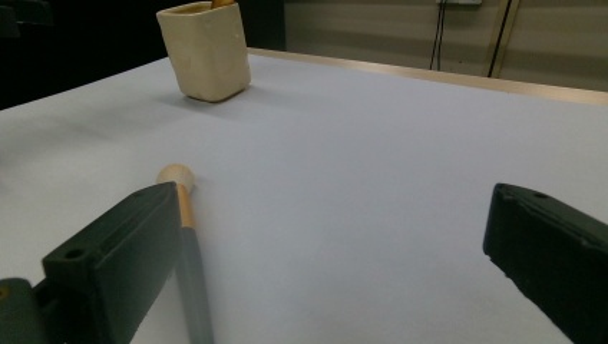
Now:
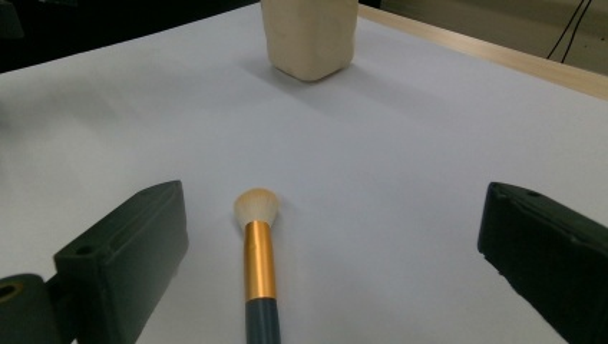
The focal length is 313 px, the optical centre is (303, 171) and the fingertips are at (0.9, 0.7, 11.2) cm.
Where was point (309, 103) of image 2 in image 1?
[217, 115]
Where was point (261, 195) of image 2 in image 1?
[178, 168]
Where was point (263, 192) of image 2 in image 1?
[179, 166]
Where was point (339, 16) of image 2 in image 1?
[229, 46]
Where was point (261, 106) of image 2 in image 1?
[177, 123]
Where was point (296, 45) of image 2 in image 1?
[198, 71]
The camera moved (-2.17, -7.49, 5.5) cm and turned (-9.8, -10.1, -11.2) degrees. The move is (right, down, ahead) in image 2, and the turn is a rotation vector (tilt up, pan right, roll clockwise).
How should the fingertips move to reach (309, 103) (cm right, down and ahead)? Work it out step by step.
Same point in image 1: (217, 115)
Lens distortion: small
Without the rotation = (217, 115) rotated by (9.8, 10.1, 11.2) degrees = (289, 49)
Parallax in y = 49 - 103 = -54 px
Pixels from centre = 49 - 171 = -122 px
Depth = (focal length * move down - pixels from centre * move ahead) / parallax = (313 * (-7.49) - (-122) * 5.5) / (-54) = (-2344.37 - (-671)) / (-54) = -1673.37 / (-54) = 31.0 cm
Right of the camera = (x - centre x) * depth / focal length = (309 - 303) * 31.0 / 313 = 0.6 cm
Down from the camera = (y - centre y) * depth / focal length = (103 - 171) * 31.0 / 313 = -6.7 cm
From the fingertips = (right, down, depth) - fingertips = (0.6, -6.7, 31.0) - (0.9, 0.7, 11.2) = (-0.3, -7.4, 19.8) cm
Between the fingers? no
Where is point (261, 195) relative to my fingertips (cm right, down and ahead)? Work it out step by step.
Same point in image 1: (178, 168)
Lens distortion: small
Without the rotation = (178, 168) rotated by (9.8, 10.1, 11.2) degrees = (244, 97)
Parallax in y = 97 - 195 = -98 px
Pixels from centre = 97 - 171 = -74 px
Depth = (focal length * move down - pixels from centre * move ahead) / parallax = (313 * (-7.49) - (-74) * 5.5) / (-98) = (-2344.37 - (-407)) / (-98) = -1937.37 / (-98) = 19.8 cm
Right of the camera = (x - centre x) * depth / focal length = (261 - 303) * 19.8 / 313 = -2.7 cm
Down from the camera = (y - centre y) * depth / focal length = (195 - 171) * 19.8 / 313 = 1.5 cm
From the fingertips = (right, down, depth) - fingertips = (-2.7, 1.5, 19.8) - (0.9, 0.7, 11.2) = (-3.6, 0.8, 8.6) cm
Between the fingers? no
